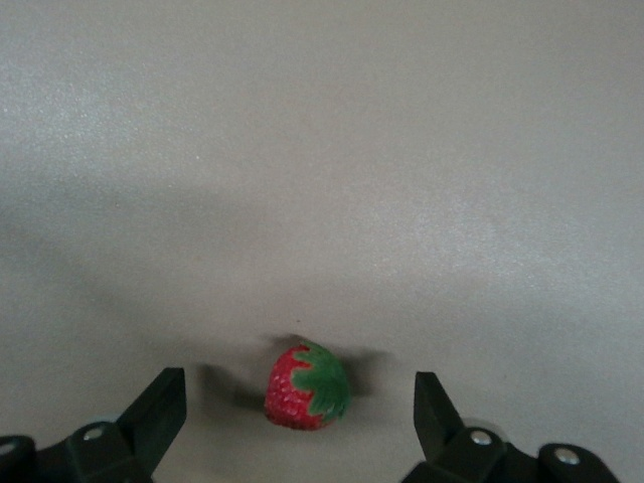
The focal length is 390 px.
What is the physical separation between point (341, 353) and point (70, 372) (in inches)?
4.22

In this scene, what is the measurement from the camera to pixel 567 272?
0.171 metres

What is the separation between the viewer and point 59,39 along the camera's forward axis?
144mm

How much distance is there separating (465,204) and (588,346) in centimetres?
8.7

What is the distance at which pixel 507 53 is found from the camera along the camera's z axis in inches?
6.41

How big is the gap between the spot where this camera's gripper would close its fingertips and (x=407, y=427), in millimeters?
48

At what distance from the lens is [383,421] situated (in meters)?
0.166

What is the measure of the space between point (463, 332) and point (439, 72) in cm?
11.0

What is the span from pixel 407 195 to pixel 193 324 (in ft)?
0.332

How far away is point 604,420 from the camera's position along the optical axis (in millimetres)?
177

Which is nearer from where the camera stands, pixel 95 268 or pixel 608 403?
pixel 95 268

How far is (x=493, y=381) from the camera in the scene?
17.0 centimetres

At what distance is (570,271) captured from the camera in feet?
0.562

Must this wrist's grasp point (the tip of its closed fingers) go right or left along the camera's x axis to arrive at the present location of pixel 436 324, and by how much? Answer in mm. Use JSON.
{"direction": "right", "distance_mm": 58}

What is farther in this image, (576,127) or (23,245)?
(576,127)

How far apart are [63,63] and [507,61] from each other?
0.176 m

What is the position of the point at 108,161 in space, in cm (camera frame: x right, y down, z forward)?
(-8.3, -3.2, 14.8)

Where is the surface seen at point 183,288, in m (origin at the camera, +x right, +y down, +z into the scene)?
(-0.056, 0.017, 0.154)

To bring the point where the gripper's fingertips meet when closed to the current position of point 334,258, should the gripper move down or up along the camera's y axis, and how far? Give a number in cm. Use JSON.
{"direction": "up", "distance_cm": 5.7}

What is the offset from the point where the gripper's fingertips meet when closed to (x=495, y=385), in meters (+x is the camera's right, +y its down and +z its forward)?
(0.085, -0.001, 0.006)

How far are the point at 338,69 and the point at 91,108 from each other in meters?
0.096

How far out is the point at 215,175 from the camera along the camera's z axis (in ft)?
0.502

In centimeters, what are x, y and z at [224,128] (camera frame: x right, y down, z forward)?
(-3.9, -4.6, 15.2)

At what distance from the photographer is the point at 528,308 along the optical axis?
0.170 m

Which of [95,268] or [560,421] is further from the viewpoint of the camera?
[560,421]
